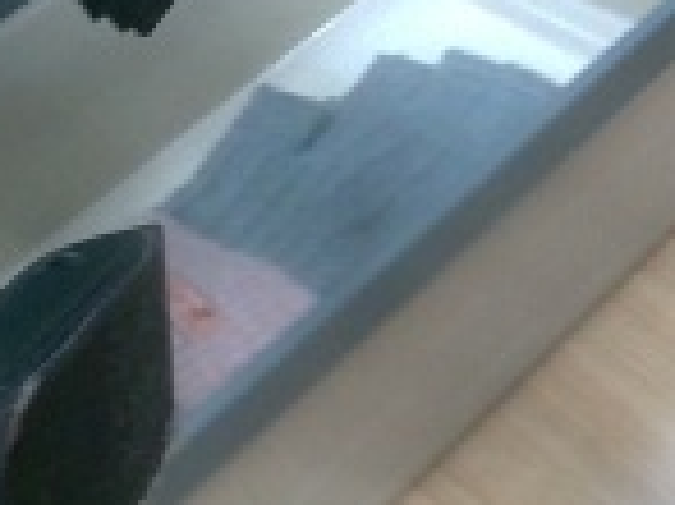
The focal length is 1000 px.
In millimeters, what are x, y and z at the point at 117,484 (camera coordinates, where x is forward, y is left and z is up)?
(84, 18, -19)

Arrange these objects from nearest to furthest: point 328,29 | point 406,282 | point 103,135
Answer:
point 406,282
point 103,135
point 328,29

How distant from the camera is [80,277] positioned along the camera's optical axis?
8.6 centimetres

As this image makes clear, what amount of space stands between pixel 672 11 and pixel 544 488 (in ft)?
0.399

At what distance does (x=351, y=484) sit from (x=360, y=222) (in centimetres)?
9.8

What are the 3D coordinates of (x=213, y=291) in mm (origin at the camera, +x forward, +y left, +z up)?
(268, 32, -10)

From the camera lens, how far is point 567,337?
0.276 meters

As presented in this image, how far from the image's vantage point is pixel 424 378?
235mm

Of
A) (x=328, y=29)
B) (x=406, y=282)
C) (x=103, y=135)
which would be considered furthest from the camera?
(x=328, y=29)

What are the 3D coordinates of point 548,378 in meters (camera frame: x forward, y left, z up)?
(0.270, -0.058, -0.035)

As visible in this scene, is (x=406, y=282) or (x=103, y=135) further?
(x=103, y=135)

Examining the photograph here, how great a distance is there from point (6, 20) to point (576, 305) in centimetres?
19.9

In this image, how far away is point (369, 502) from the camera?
25.0 centimetres

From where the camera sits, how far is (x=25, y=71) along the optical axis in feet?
1.106

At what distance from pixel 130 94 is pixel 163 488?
0.670 feet

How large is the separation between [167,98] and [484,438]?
0.181 metres

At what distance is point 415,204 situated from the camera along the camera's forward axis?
1.014ft

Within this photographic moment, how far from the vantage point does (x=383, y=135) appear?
1.065 feet

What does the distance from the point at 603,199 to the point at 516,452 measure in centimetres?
7.0

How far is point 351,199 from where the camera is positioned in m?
0.318

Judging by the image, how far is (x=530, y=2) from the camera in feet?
1.191
